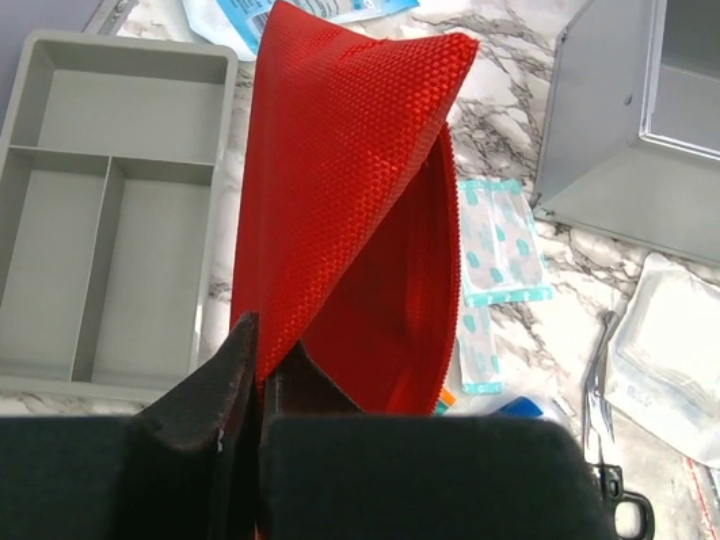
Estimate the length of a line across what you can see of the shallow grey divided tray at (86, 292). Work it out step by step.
Real span ≈ 23.6 cm
Edge pixels: (68, 393), (114, 38)
Span in pixels = √((114 - 68)² + (393 - 38)²) = 358 px
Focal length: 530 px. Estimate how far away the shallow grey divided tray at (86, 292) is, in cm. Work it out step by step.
Depth = focal length × real span / span in pixels = 530 × 23.6 / 358 = 34.9 cm
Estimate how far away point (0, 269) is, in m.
0.338
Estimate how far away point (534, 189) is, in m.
0.376
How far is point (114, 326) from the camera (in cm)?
34.2
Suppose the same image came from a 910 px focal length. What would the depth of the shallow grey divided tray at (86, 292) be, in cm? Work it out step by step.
Depth = focal length × real span / span in pixels = 910 × 23.6 / 358 = 60.0 cm
